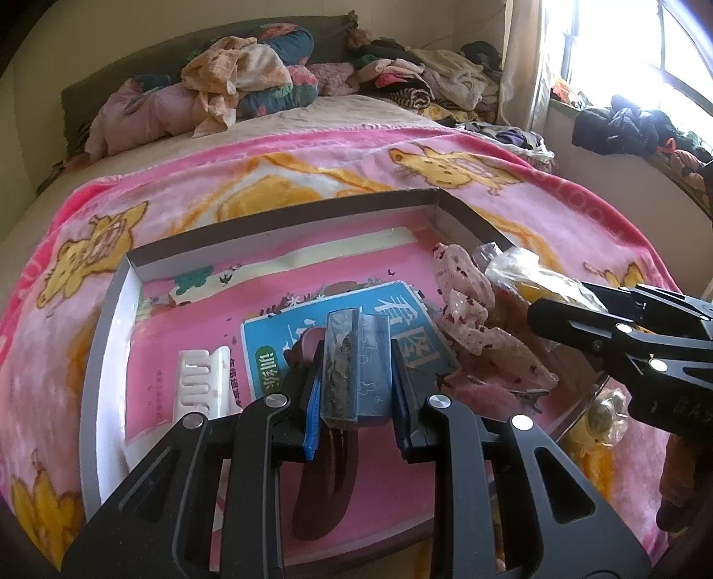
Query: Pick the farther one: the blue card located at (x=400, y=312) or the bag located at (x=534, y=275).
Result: the blue card
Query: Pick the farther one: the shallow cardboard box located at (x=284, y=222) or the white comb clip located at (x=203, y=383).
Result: the shallow cardboard box
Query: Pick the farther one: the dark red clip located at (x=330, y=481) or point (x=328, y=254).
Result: point (x=328, y=254)
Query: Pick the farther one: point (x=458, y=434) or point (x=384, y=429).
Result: point (x=384, y=429)
